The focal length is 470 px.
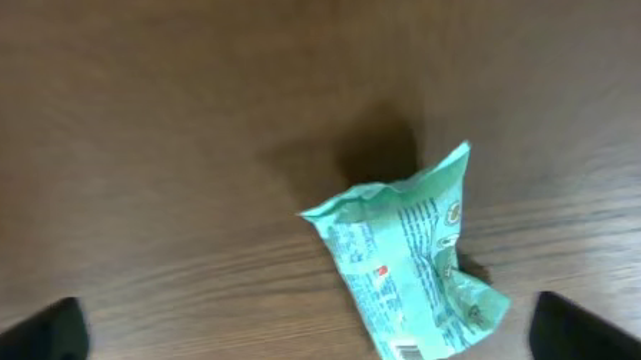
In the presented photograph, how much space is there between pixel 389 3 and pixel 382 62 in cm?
2.7

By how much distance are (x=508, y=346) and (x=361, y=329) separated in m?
0.089

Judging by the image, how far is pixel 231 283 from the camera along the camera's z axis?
0.261m

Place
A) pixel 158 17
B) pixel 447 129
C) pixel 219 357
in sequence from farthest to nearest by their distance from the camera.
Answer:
1. pixel 219 357
2. pixel 447 129
3. pixel 158 17

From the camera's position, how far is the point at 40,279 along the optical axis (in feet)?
0.842

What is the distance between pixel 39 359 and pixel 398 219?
156 mm

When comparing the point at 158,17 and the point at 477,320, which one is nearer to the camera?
the point at 158,17

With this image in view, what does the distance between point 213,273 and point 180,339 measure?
4.8 cm

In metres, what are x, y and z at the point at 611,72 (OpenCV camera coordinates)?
(0.145, -0.054, 0.230)

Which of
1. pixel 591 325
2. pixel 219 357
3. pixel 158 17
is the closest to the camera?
pixel 591 325

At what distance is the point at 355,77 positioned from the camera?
227 mm

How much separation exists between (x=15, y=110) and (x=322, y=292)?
0.611 feet

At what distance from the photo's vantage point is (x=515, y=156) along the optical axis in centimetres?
24.2

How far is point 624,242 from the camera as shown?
0.260 meters

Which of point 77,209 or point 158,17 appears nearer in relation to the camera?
point 158,17

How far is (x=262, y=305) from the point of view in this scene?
26.6cm

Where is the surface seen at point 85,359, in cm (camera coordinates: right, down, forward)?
(-4.8, 3.7, 9.5)

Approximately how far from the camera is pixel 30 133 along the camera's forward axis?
0.757 ft

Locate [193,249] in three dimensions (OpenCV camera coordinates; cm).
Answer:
(-6.9, 3.8, 25.4)

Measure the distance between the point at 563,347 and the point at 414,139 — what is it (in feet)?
0.527

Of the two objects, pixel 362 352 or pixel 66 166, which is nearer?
pixel 66 166

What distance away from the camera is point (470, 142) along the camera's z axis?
0.239 m

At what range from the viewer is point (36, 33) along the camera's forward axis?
215mm
